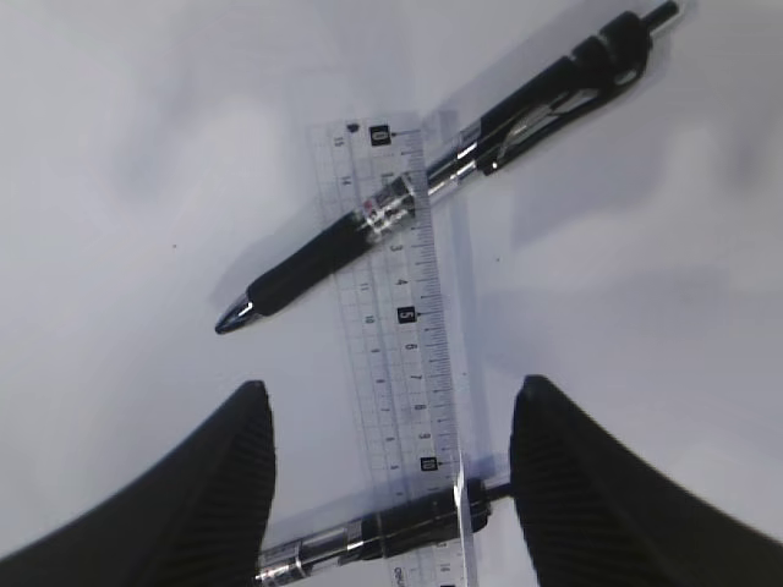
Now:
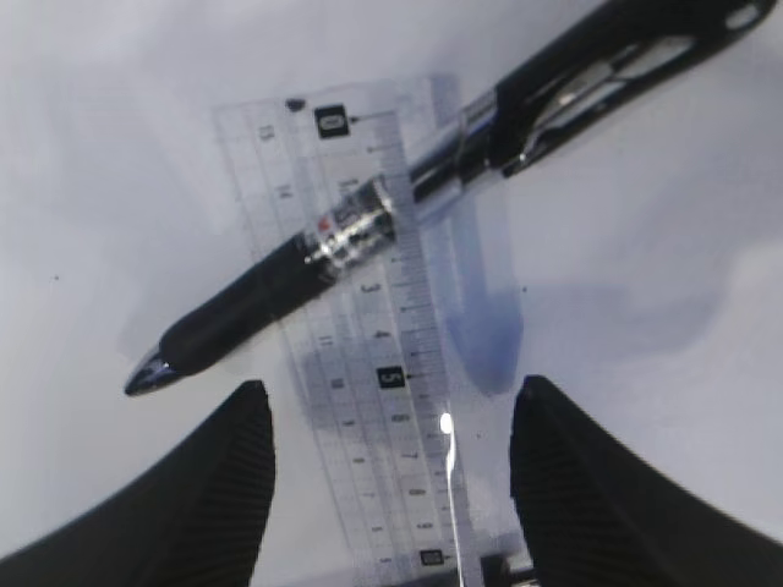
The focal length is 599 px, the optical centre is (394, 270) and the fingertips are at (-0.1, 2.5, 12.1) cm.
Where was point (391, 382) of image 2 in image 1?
[406, 318]
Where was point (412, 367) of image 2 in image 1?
[421, 307]
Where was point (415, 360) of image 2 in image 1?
[423, 301]
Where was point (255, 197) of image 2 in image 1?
[327, 184]
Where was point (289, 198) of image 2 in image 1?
[349, 185]
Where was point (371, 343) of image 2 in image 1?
[394, 288]
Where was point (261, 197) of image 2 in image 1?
[331, 184]
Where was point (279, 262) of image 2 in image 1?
[338, 230]
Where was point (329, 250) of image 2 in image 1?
[371, 221]
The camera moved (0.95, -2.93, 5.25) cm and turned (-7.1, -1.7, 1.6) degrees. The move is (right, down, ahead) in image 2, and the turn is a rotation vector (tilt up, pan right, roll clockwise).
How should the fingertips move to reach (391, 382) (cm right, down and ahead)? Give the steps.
Match in image 1: (406, 318)
Lens distortion: small
Corrected for the turn = (406, 318) rotated by (7.1, 1.7, -1.6) degrees = (424, 243)
Shift in y = 243 − 382 = -139 px
Pixels from centre = 243 − 270 = -27 px
Depth = (focal length × move down − pixels from centre × move ahead) / shift = (599 × (-2.93) − (-27) × 5.25) / (-139) = (-1755.07 − (-141.75)) / (-139) = -1613.32 / (-139) = 11.6 cm
Right of the camera = (x − centre x) × depth / focal length = (391 − 394) × 11.6 / 599 = -0.1 cm
Down from the camera = (y − centre y) × depth / focal length = (382 − 270) × 11.6 / 599 = 2.2 cm
Offset = (right, down, depth) − fingertips = (-0.1, 2.2, 11.6) − (-0.1, 2.5, 12.1) = (0.0, -0.3, -0.5) cm
If I closed now, would that point be between the fingertips? yes
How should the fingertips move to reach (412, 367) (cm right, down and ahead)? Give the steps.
Match in image 1: (421, 307)
Lens distortion: small
Corrected for the turn = (421, 307) rotated by (7.1, 1.7, -1.6) degrees = (439, 232)
Shift in y = 232 − 367 = -135 px
Pixels from centre = 232 − 270 = -38 px
Depth = (focal length × move down − pixels from centre × move ahead) / shift = (599 × (-2.93) − (-38) × 5.25) / (-135) = (-1755.07 − (-199.5)) / (-135) = -1555.57 / (-135) = 11.5 cm
Right of the camera = (x − centre x) × depth / focal length = (412 − 394) × 11.5 / 599 = 0.3 cm
Down from the camera = (y − centre y) × depth / focal length = (367 − 270) × 11.5 / 599 = 1.9 cm
Offset = (right, down, depth) − fingertips = (0.3, 1.9, 11.5) − (-0.1, 2.5, 12.1) = (0.4, -0.6, -0.6) cm
If I closed now, would that point be between the fingertips? yes
